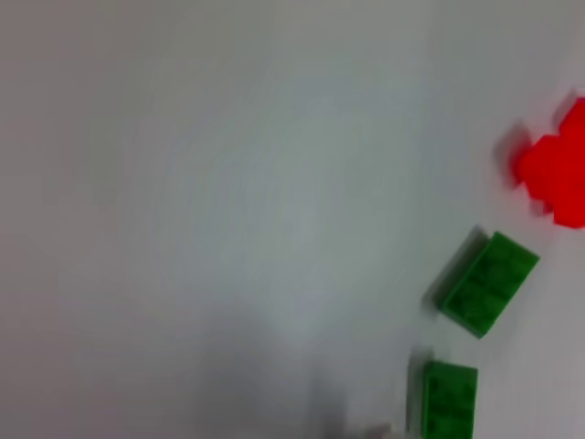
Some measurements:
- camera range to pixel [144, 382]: 13.1 cm.
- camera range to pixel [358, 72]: 14.4 cm.
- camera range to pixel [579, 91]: 19.7 cm.
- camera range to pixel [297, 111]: 13.6 cm.
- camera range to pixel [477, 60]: 16.6 cm.
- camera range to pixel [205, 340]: 13.7 cm.
